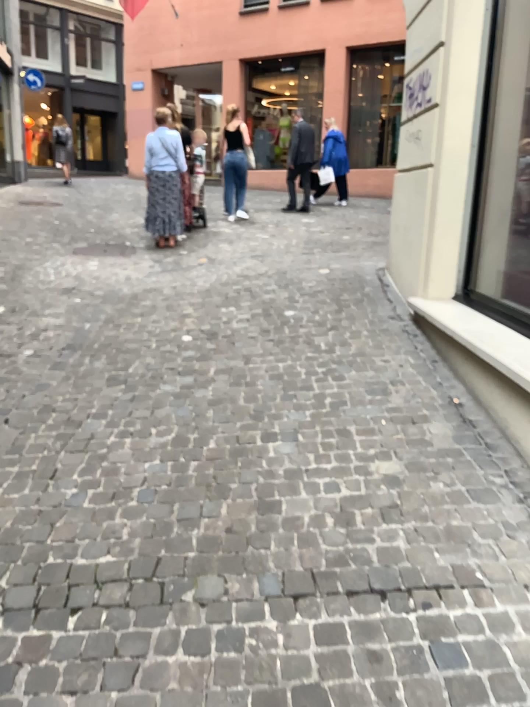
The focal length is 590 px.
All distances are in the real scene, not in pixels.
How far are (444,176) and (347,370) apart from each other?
153 centimetres

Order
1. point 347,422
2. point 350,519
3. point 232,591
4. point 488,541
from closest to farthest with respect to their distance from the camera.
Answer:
point 232,591 < point 488,541 < point 350,519 < point 347,422

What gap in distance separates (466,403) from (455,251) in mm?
1334

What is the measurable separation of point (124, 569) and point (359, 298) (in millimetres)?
3245

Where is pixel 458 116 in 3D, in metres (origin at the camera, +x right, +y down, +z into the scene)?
(1.25, -1.48, 3.81)

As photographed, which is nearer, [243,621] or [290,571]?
[243,621]

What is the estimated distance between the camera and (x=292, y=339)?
3924 mm

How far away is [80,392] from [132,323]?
1217 millimetres

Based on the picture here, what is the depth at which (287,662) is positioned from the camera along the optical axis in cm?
159

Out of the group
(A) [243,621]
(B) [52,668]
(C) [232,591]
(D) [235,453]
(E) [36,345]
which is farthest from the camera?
(E) [36,345]

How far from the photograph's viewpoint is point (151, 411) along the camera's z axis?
3.04 metres

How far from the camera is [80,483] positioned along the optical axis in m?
2.44

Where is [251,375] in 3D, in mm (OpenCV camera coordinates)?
(-73, 172, 3412)

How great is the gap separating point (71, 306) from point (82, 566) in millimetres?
3236

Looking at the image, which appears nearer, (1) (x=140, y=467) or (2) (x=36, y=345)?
(1) (x=140, y=467)

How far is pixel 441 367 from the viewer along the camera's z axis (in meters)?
3.43

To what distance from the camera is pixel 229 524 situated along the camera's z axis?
2.15 meters

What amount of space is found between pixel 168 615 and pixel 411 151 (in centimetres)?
372

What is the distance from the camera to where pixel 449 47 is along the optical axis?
380cm

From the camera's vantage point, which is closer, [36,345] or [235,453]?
[235,453]

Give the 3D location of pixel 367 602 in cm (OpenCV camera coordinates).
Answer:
(31, 78, 179)

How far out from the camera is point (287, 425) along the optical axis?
284 cm

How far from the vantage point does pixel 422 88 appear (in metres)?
4.18
